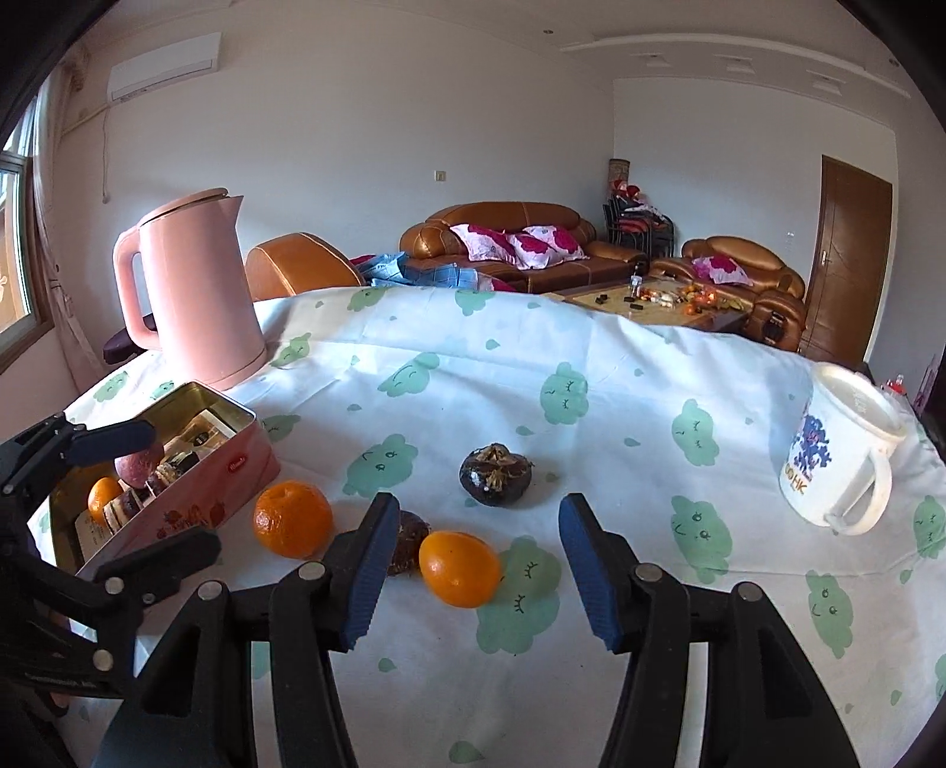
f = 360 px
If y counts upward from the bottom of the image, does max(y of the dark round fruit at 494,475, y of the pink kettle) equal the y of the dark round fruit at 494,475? no
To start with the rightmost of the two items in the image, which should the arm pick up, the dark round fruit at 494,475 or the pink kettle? the dark round fruit
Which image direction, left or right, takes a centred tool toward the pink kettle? left
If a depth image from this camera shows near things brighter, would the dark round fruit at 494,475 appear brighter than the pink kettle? yes
